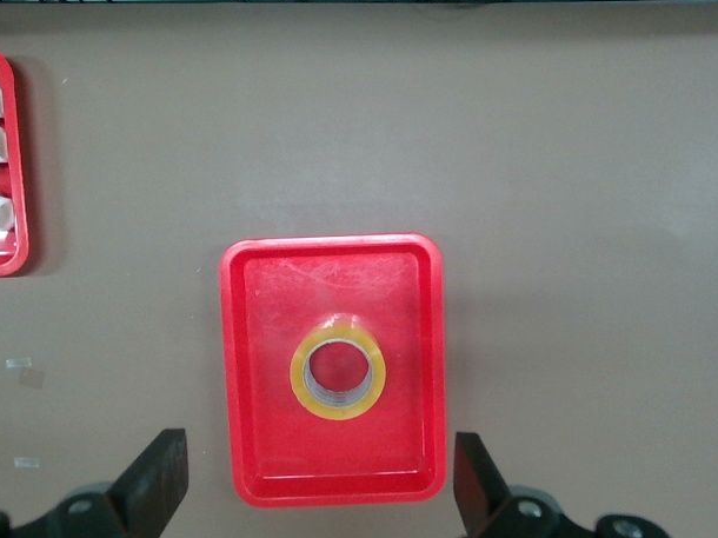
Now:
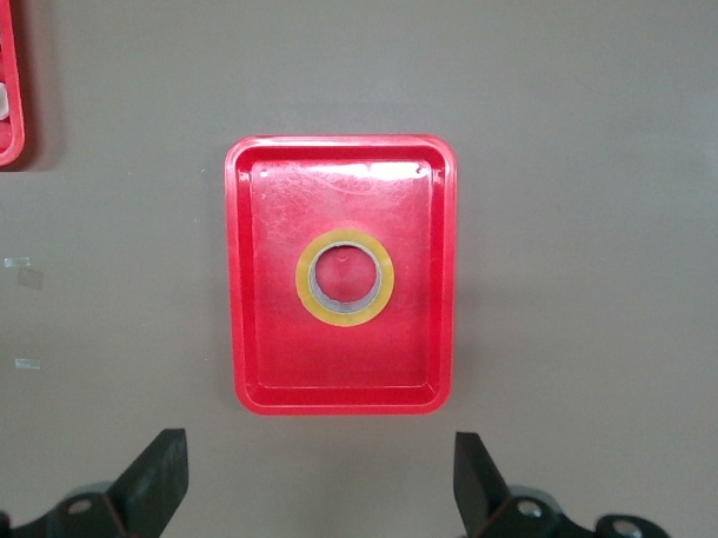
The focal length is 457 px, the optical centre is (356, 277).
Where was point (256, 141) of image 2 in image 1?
[249, 243]
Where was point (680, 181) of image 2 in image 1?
[656, 264]
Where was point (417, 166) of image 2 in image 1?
[404, 259]
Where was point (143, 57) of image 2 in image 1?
[141, 167]
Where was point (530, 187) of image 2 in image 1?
[513, 275]
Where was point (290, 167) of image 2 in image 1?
[282, 265]
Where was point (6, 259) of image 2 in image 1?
[8, 360]
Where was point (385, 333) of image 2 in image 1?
[380, 421]
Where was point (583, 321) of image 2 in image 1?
[573, 402]
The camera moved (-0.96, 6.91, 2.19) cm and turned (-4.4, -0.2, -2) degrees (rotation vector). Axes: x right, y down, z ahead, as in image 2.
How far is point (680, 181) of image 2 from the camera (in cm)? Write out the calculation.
In image 1: (656, 264)
Lens distortion: small
Corrected for the turn = (656, 264) rotated by (4.4, 0.2, 2) degrees = (660, 239)
Parallax in y = 239 − 181 = 58 px
Pixels from centre = 239 − 277 = -38 px
Depth = (focal length × move down − pixels from centre × move ahead) ÷ parallax = (457 × 6.91 − (-38) × 2.19) ÷ 58 = (3157.87 − (-83.22)) ÷ 58 = 3241.09 ÷ 58 = 55.9 cm
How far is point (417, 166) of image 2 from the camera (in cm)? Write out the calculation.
In image 1: (404, 259)
Lens distortion: small
Corrected for the turn = (404, 259) rotated by (4.4, 0.2, 2) degrees = (407, 225)
Parallax in y = 225 − 166 = 59 px
Pixels from centre = 225 − 277 = -52 px
Depth = (focal length × move down − pixels from centre × move ahead) ÷ parallax = (457 × 6.91 − (-52) × 2.19) ÷ 59 = (3157.87 − (-113.88)) ÷ 59 = 3271.75 ÷ 59 = 55.5 cm
